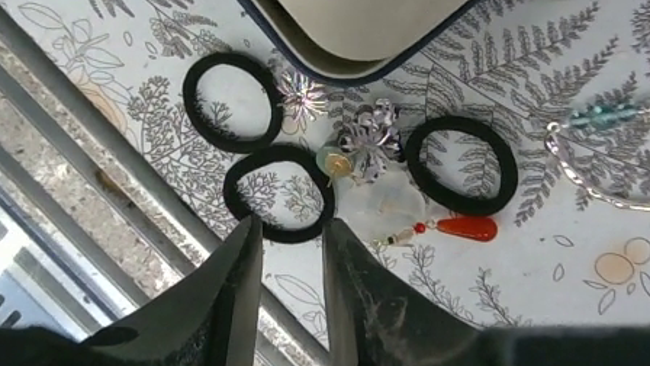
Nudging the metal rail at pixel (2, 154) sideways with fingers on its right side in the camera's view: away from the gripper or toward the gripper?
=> away from the gripper
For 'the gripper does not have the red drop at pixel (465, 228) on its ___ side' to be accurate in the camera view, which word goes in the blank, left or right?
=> left
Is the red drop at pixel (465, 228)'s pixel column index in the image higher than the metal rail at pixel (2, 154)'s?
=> yes
